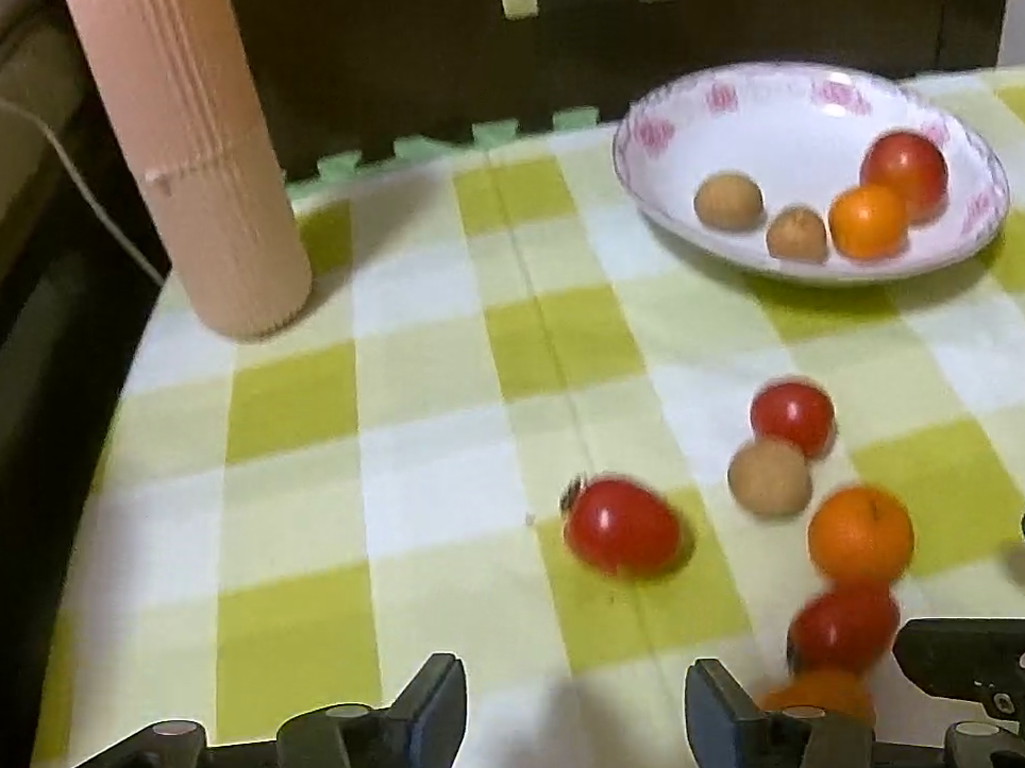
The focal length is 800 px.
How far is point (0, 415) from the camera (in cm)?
26.7
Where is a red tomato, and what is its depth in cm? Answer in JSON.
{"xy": [621, 526], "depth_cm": 22.8}
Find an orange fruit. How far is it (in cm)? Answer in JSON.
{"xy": [862, 530], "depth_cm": 22.0}
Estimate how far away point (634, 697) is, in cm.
22.1
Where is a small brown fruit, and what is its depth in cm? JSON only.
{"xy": [727, 204], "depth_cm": 32.0}
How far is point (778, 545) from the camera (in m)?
0.249
